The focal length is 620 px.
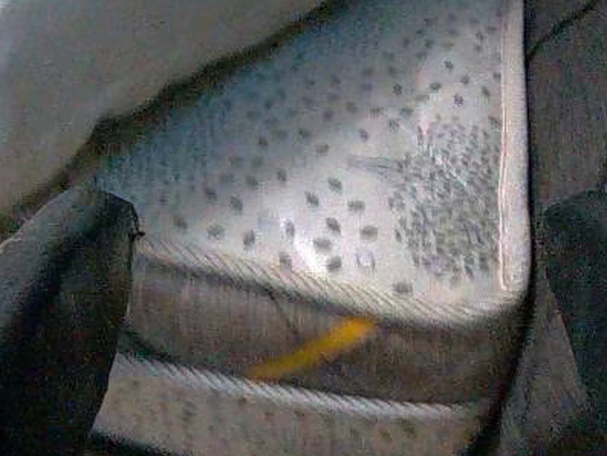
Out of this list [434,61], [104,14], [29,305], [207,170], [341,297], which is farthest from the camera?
[434,61]

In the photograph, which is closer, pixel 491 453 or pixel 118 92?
pixel 118 92

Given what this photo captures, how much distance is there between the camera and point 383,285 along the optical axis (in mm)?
280

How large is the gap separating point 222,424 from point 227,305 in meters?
0.095

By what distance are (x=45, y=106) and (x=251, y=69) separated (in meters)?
0.149

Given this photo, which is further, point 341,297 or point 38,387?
point 341,297

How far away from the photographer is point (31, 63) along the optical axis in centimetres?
22.4

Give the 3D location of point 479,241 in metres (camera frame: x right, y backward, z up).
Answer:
(0.083, -0.299, -0.006)

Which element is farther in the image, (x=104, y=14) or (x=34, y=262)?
(x=104, y=14)

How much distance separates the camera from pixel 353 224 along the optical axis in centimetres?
29.8

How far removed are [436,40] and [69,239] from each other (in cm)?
35.9

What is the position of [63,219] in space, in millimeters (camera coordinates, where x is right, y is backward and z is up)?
(-31, -82, 1)

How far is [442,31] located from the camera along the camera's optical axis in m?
0.401

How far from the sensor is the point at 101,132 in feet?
1.062

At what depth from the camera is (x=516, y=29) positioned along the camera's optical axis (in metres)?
0.406

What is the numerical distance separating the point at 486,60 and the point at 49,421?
1.207 feet

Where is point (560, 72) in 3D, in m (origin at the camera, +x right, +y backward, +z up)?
(0.136, -0.328, 0.082)

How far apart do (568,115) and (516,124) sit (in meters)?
0.046

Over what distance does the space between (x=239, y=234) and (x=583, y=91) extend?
17.5 cm

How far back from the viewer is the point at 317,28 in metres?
0.394

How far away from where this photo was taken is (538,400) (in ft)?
0.914

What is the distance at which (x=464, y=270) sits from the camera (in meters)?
0.289

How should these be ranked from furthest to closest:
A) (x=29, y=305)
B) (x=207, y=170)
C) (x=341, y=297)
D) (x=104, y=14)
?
(x=207, y=170) > (x=341, y=297) > (x=104, y=14) > (x=29, y=305)
